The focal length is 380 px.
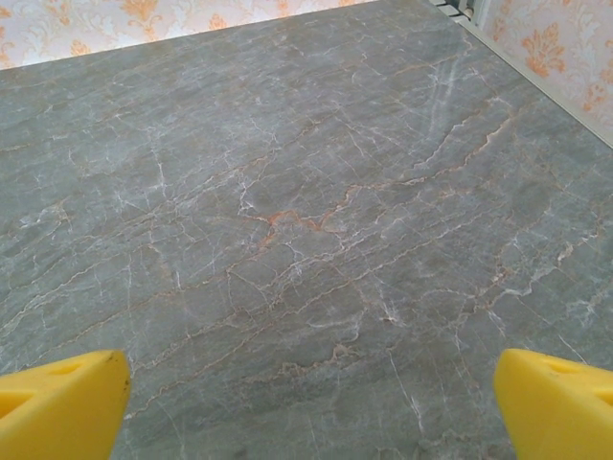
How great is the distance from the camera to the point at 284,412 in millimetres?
148

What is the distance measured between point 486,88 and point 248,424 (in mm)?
272

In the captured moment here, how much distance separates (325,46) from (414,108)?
12.0 centimetres

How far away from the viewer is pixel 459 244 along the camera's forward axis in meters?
0.191

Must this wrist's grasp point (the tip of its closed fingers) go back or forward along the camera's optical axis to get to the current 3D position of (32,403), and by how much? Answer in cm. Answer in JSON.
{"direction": "back", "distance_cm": 2.6}

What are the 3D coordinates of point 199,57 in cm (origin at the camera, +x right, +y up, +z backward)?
(-10.0, 15.3, -33.6)

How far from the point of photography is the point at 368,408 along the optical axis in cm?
14.6

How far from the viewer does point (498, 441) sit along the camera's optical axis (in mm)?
136

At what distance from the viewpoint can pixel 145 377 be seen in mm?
160

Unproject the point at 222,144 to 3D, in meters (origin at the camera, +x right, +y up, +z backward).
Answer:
(-0.060, 0.056, -0.256)

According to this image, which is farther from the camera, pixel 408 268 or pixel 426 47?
pixel 426 47

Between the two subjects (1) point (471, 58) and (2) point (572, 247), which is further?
(1) point (471, 58)

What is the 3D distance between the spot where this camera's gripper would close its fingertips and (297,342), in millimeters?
74

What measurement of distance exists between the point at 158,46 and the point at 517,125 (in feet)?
1.058

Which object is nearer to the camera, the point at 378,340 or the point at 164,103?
the point at 378,340

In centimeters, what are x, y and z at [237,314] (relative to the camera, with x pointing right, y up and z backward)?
(-3.4, -4.1, -17.6)

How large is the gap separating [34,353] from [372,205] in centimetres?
18.1

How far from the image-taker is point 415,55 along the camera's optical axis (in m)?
0.315

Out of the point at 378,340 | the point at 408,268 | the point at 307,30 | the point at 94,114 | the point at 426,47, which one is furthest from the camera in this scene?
the point at 307,30

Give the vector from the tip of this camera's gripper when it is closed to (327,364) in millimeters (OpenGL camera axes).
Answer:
(7, -23, -65)

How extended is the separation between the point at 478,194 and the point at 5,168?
0.310 metres

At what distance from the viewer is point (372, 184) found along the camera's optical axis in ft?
0.730

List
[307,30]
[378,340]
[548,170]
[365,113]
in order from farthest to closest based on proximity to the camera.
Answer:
[307,30], [365,113], [548,170], [378,340]

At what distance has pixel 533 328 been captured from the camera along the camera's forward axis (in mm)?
162

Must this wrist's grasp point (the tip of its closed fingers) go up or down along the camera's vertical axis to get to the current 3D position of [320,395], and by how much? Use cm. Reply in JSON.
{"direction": "down", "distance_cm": 3.3}

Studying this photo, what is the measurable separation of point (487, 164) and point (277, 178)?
0.421ft

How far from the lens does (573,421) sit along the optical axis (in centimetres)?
6.8
